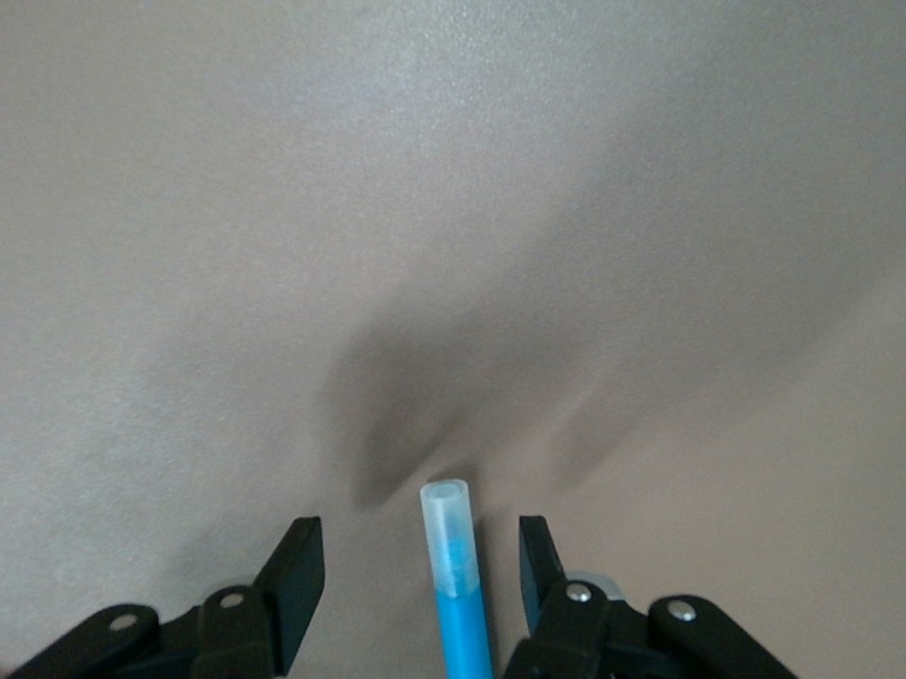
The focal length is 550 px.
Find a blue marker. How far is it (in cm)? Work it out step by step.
Location: (445, 508)
Edges: (433, 584), (478, 578)
Span in pixels = √((478 - 433)² + (584 - 578)²) = 45 px
Physical span ≈ 1.4 cm
Distance from the camera = focal length · physical span / span in pixels = 550 · 1.4 / 45 = 17.1 cm
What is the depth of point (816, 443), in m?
0.19
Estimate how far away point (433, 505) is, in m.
0.17
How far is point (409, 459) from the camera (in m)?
0.17
